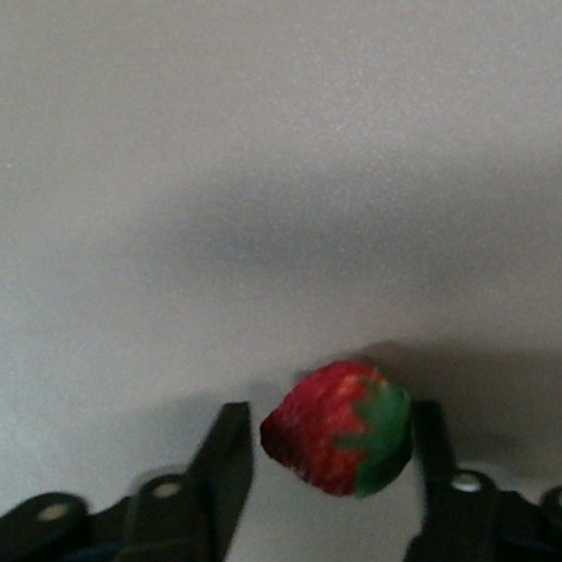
> Teleop here, how wide is the strawberry so I can set the jaws? Tell me briefly.
The true width of the strawberry is 3.1 cm.
> How far from the camera would you say the strawberry is? Tell me briefly.
The range from the camera to the strawberry is 13.7 cm.
